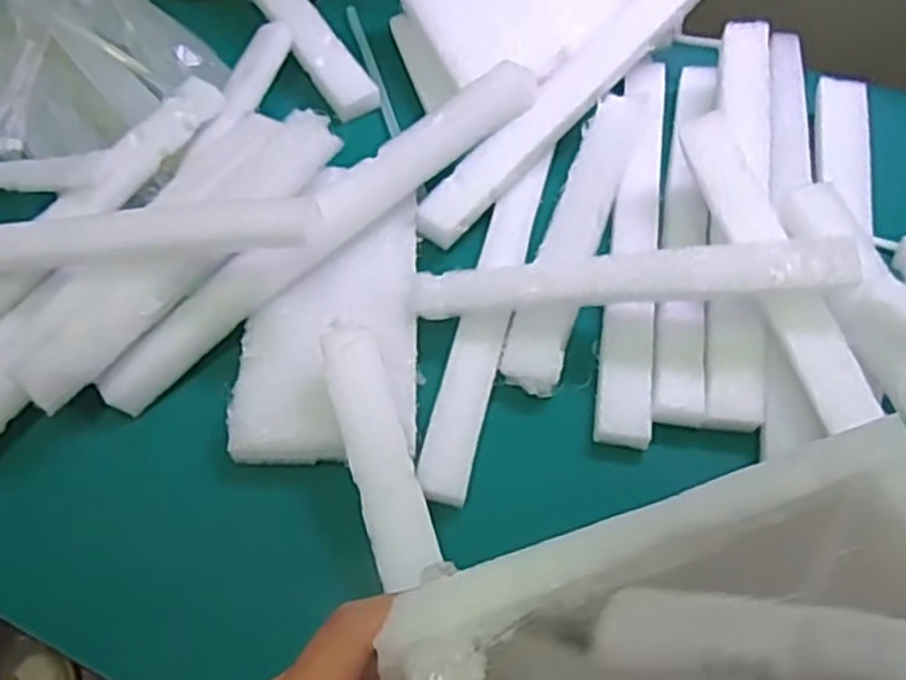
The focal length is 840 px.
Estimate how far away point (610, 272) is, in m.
0.47
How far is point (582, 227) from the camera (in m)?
0.53
